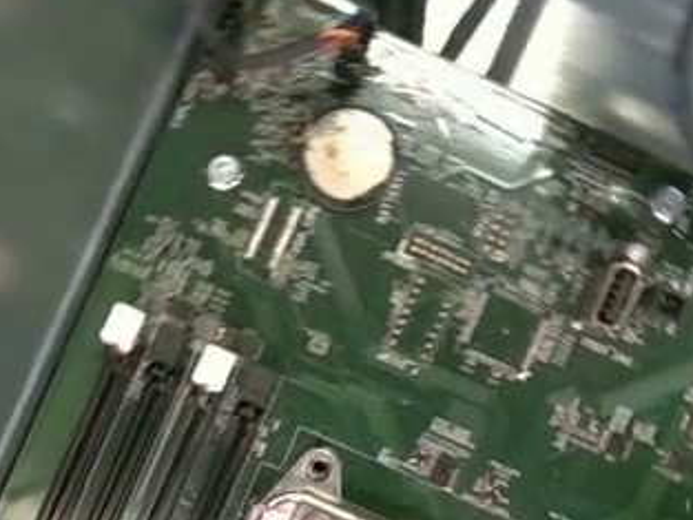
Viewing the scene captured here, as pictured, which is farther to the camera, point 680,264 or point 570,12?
point 570,12

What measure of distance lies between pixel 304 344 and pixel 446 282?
3.5 centimetres

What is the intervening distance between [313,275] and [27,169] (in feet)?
0.242

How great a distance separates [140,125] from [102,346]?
49 mm

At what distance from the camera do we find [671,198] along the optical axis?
8.07 inches

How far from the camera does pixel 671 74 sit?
22.4 centimetres

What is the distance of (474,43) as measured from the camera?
0.740 feet

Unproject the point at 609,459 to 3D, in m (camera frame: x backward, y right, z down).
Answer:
(-0.200, 0.061, 0.046)

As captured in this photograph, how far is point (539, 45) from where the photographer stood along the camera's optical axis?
22.5 centimetres

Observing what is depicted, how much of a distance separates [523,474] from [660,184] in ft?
0.244

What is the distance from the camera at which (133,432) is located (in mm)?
193

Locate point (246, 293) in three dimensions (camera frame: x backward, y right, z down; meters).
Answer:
(-0.201, -0.023, 0.008)

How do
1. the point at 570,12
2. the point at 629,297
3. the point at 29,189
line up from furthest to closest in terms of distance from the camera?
the point at 570,12, the point at 629,297, the point at 29,189

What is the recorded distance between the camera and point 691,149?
221mm

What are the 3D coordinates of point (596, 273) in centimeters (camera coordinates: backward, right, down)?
(-20.0, 5.7, 0.3)

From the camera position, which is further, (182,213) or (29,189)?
(182,213)

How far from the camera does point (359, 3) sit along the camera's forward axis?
225 millimetres

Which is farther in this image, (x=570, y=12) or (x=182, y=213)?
(x=570, y=12)

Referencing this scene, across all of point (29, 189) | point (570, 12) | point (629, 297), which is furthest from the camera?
point (570, 12)

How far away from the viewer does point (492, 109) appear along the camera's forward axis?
0.208 metres

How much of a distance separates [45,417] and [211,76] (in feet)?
0.282

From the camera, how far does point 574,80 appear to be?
0.224 metres

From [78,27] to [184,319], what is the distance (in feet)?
0.246
